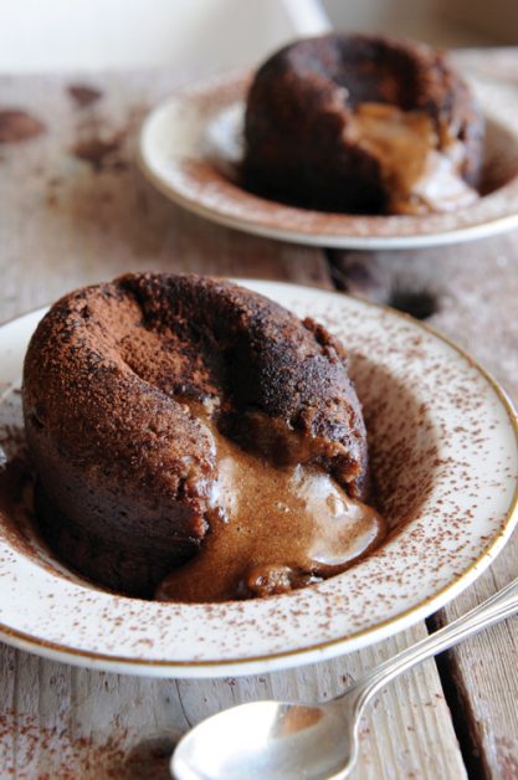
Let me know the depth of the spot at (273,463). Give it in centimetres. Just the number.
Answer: 32.8
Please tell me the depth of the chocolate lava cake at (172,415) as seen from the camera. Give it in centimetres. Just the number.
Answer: 32.0
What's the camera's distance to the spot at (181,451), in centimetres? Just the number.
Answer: 31.5
